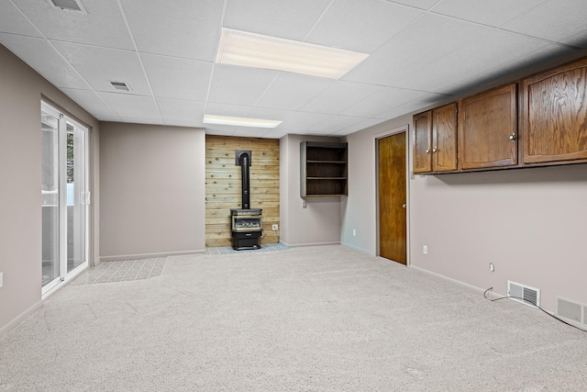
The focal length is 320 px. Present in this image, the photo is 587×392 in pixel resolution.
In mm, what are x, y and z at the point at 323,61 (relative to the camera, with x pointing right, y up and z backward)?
(283, 1278, -3006)

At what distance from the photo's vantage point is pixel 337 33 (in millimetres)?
2436

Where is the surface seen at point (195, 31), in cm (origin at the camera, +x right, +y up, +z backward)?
(-74, 124, -240)

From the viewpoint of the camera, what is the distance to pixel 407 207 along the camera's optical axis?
4.89 m

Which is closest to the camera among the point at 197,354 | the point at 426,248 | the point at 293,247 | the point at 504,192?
the point at 197,354

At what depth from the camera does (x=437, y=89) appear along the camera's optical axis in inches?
147

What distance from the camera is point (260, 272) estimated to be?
15.1 feet

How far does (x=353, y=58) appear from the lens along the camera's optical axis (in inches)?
115

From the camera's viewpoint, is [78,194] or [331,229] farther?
[331,229]

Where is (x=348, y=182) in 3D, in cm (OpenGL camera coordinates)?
(115, 29, -667)

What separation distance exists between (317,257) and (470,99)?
133 inches

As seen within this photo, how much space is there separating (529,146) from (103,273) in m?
5.44

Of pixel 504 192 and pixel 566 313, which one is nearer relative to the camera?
pixel 566 313

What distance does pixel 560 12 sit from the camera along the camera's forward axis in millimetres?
2117

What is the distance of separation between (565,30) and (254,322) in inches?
133

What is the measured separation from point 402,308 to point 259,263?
2627 mm

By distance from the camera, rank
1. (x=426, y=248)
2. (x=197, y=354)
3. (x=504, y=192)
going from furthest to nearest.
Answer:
(x=426, y=248) → (x=504, y=192) → (x=197, y=354)

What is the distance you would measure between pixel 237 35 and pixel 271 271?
3.19m

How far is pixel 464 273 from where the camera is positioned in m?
3.86

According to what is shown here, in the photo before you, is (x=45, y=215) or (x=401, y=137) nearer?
(x=45, y=215)

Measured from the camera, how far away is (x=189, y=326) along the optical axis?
2.75 meters

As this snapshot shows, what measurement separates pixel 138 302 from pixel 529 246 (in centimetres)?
403

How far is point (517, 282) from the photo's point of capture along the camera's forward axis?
10.7 feet
